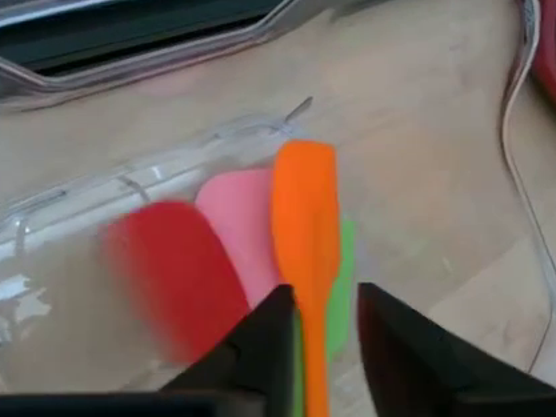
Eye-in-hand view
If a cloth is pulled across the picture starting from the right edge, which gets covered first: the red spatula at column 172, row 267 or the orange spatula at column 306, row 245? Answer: The orange spatula
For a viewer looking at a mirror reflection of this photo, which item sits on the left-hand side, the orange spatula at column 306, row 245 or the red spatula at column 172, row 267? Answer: The orange spatula
